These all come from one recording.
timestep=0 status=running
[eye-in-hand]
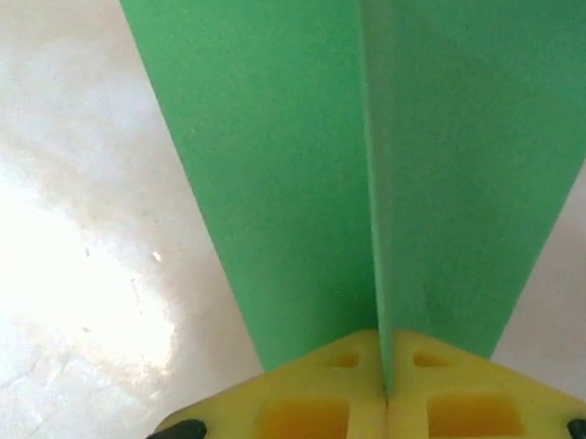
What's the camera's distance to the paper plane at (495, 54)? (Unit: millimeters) approximately 95 mm
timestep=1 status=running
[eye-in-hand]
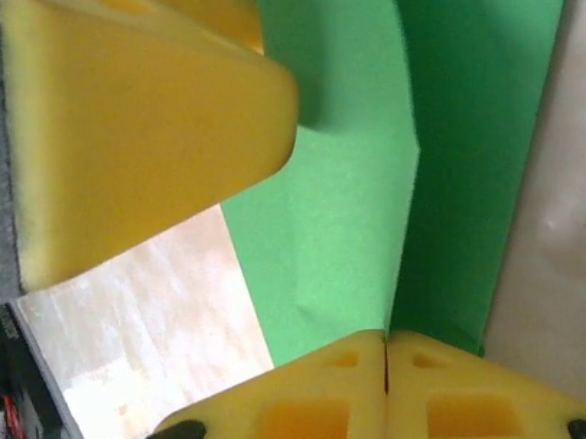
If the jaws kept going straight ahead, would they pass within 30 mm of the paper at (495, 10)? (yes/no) no
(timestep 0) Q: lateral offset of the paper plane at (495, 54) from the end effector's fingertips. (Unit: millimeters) 19 mm right
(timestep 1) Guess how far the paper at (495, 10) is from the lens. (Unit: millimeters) approximately 83 mm
